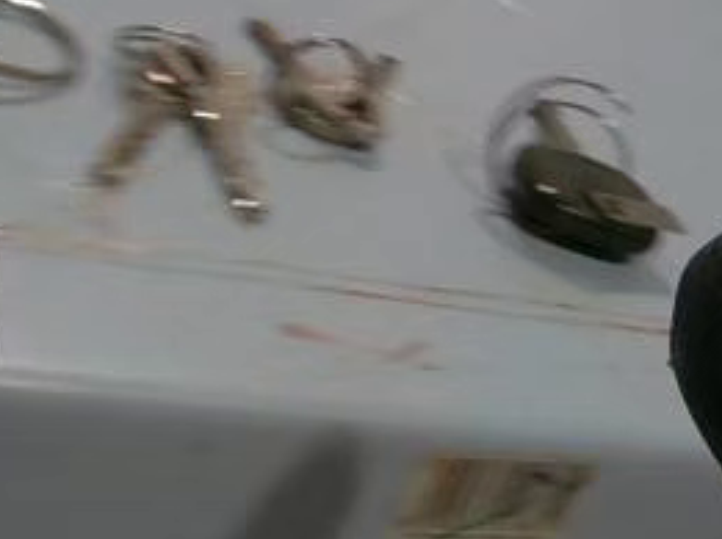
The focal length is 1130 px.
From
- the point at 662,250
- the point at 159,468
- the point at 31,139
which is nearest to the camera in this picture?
the point at 159,468

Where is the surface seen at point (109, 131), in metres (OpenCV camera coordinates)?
(-0.053, -0.029, 0.233)

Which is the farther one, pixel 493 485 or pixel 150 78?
pixel 150 78

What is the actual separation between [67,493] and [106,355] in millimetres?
22

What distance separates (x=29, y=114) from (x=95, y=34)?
1.79 inches

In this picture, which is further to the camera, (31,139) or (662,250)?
(662,250)

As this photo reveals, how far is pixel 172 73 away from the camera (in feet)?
0.837

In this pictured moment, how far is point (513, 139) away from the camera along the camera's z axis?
29.1 cm

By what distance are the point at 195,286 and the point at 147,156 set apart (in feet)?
0.138

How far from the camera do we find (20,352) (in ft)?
0.568

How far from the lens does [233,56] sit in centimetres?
28.0

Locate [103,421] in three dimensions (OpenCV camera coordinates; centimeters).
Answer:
(-4.0, 2.4, 17.6)

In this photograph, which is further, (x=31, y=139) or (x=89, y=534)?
(x=31, y=139)

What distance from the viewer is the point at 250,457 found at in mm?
185

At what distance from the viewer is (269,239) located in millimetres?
220

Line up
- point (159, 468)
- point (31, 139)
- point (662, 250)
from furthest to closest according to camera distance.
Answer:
point (662, 250)
point (31, 139)
point (159, 468)

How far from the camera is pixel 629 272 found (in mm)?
255

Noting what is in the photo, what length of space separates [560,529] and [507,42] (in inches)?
7.22

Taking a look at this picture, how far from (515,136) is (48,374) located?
15.8cm

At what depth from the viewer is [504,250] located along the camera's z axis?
0.246 m

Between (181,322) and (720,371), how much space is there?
0.358ft

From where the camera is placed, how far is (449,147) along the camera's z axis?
0.276m

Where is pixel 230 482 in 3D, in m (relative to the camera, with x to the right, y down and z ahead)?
(-0.021, 0.035, 0.186)
